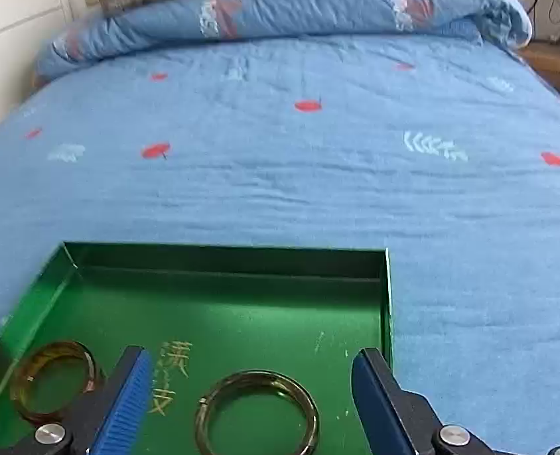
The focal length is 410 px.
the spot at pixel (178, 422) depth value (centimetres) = 23.9
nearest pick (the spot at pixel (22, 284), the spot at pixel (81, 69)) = spot at pixel (22, 284)
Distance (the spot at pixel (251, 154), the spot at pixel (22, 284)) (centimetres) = 32.0
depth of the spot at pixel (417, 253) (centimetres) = 35.2
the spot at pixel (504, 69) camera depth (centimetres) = 82.1
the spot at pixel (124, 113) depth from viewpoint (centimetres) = 72.4
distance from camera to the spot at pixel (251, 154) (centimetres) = 52.5
